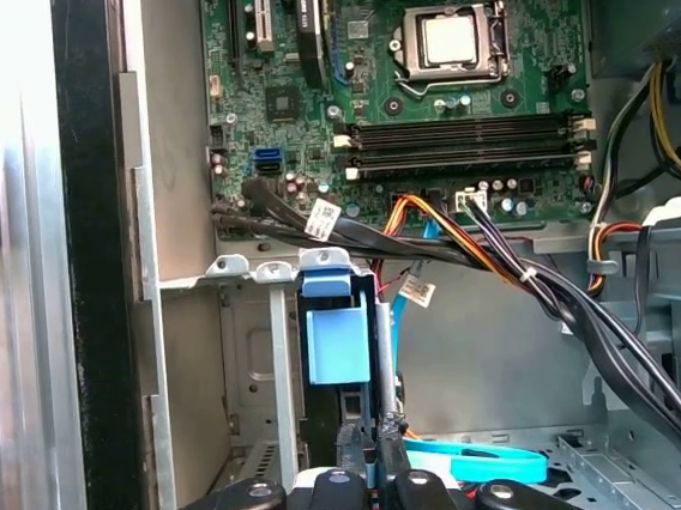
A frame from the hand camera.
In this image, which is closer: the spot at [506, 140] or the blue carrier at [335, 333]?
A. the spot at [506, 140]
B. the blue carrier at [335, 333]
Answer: B.
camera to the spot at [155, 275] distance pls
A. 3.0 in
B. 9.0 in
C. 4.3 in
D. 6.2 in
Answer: D.
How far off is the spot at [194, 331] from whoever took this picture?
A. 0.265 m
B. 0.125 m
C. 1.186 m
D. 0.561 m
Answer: A.
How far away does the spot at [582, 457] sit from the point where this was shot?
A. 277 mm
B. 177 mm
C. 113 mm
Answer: A.
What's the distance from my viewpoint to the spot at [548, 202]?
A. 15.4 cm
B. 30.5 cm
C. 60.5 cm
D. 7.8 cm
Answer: B.
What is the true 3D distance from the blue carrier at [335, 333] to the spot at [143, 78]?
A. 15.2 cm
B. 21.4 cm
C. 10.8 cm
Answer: C.
